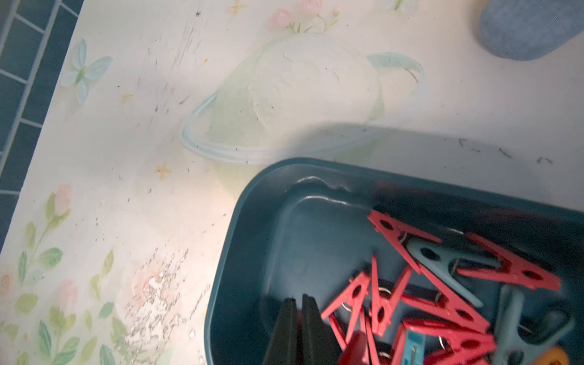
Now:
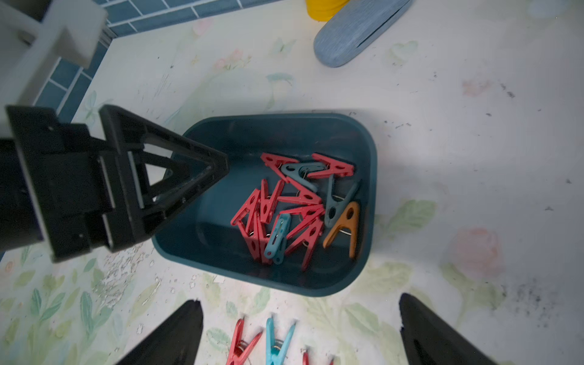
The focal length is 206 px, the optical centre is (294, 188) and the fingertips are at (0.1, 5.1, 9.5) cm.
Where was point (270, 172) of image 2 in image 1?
[382, 242]
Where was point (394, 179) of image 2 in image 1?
out of view
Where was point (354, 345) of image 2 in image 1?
out of view
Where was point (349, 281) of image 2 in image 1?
out of view
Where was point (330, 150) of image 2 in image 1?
[505, 234]
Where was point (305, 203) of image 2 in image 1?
[457, 323]
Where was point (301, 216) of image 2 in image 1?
[447, 344]
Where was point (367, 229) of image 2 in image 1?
out of view
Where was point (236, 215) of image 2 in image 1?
[329, 309]
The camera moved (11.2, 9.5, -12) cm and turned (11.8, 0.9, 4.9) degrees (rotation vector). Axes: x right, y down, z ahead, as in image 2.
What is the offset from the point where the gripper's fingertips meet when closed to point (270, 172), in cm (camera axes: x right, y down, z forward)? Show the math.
Same point in image 1: (382, 242)
Lens distortion: small
With the camera's turn undone = (382, 242) rotated by (-11.8, -0.9, -4.9) degrees = (391, 282)
Parallax in x = 391 − 270 = 121 px
Pixels from centre = 391 − 294 = 97 px
Depth = (focal length × move right − pixels from centre × move ahead) ÷ parallax = (206 × 11.2 − 97 × (-12)) ÷ 121 = (2307.2 − (-1164)) ÷ 121 = 3471.2 ÷ 121 = 28.7 cm
Right of the camera = (x − centre x) × depth ÷ focal length = (270 − 294) × 28.7 ÷ 206 = -3.3 cm
Down from the camera = (y − centre y) × depth ÷ focal length = (172 − 188) × 28.7 ÷ 206 = -2.2 cm
Offset = (right, down, depth) − fingertips = (-3.3, -2.2, 28.7) − (0.1, 5.1, 9.5) = (-3.4, -7.3, 19.2) cm
Would the fingertips close on that exact spot? no
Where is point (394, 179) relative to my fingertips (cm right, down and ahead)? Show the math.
Same point in image 1: out of view, so can't triangulate
Depth by eye ≈ 24.3 cm
Right of the camera = (x − centre x) × depth ÷ focal length = (394 − 294) × 24.3 ÷ 206 = 11.8 cm
Down from the camera = (y − centre y) × depth ÷ focal length = (179 − 188) × 24.3 ÷ 206 = -1.1 cm
Offset = (right, down, depth) − fingertips = (11.8, -1.1, 24.3) − (0.1, 5.1, 9.5) = (11.7, -6.2, 14.8) cm
Would the fingertips close on that exact spot? no
